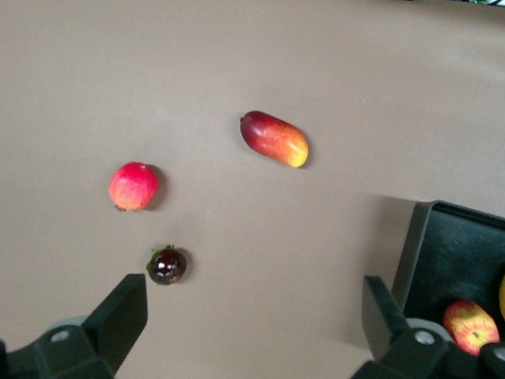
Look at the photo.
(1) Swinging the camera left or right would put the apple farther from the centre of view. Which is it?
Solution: left
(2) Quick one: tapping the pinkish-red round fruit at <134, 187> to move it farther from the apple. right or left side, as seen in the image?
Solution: right
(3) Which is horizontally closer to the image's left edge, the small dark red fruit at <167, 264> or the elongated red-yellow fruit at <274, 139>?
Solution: the small dark red fruit
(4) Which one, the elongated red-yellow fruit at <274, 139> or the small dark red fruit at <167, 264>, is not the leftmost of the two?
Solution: the elongated red-yellow fruit
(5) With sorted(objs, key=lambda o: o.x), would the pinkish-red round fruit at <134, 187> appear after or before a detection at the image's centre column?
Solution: before
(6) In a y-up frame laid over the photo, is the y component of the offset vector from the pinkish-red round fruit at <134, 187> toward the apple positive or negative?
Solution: negative
